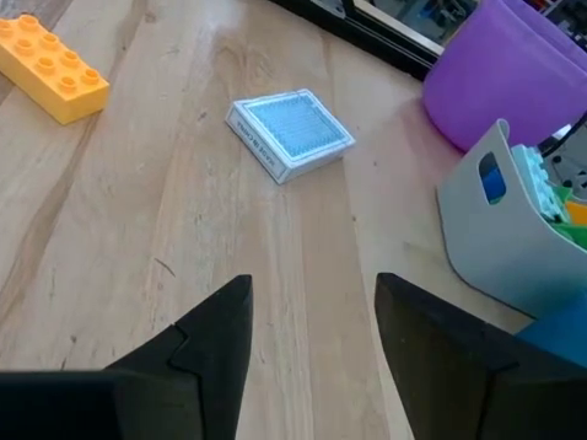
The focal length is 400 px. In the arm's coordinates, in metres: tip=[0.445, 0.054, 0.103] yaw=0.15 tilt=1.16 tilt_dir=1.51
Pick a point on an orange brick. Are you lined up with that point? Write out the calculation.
Orange brick: pixel (28, 53)
Going straight down, the gripper lands at: (201, 404)
Offset right in the picture ≈ -0.131 m
Offset up in the picture ≈ 0.153 m
Picture right, in the arm's axes = (cos(yaw), sin(yaw)) = (cos(0.15), sin(0.15)) = (0.989, 0.149)
Picture up, in the arm's axes = (-sin(yaw), cos(yaw)) = (-0.149, 0.989)
Move = offset right × picture right + offset up × picture up = -0.131 × (0.989, 0.149) + 0.153 × (-0.149, 0.989) = (-0.152, 0.132) m
Goal = tip + move = (0.445, 0.054) + (-0.152, 0.132) = (0.293, 0.186) m
Distance to move = √((-0.152)² + 0.132²) = 0.201 m
Lined up (within 0.02 m)? 0.201 ≥ 0.02, so no
